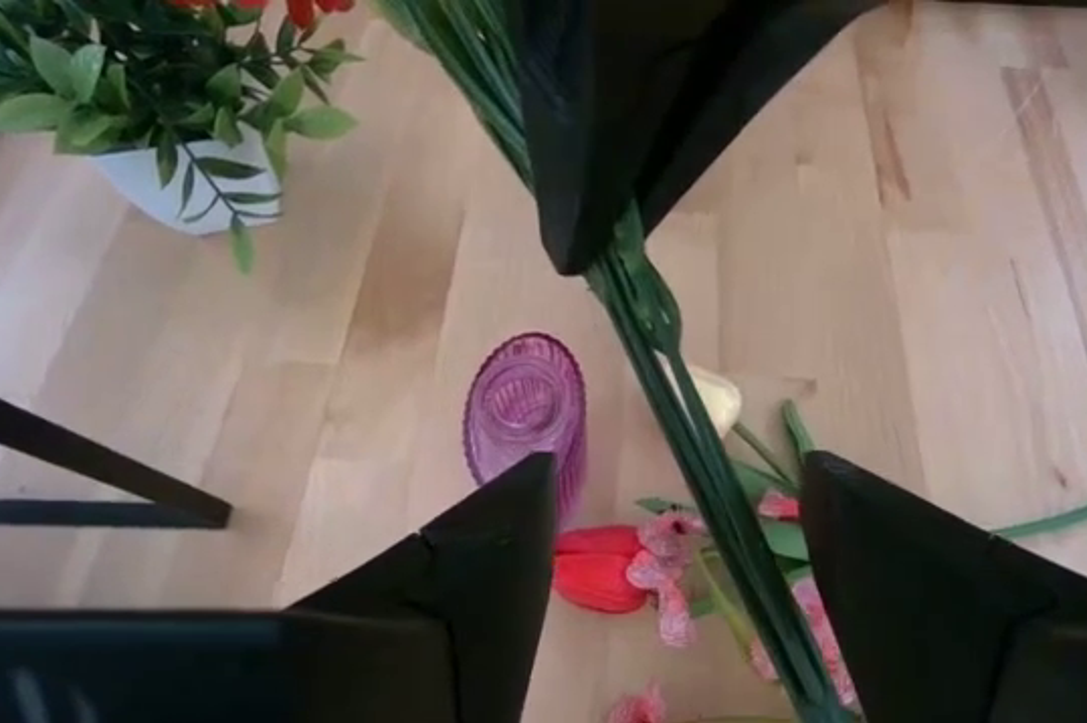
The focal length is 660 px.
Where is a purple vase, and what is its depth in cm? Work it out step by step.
Pixel: (526, 402)
Endpoints: (463, 429), (584, 429)
Apparent span = 584 - 463 = 121 px
Physical span ≈ 4.4 cm
Distance from the camera = focal length × physical span / apparent span = 660 × 4.4 / 121 = 24.0 cm
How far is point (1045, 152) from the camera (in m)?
0.40
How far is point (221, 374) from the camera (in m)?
0.32
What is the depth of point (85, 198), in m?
0.37
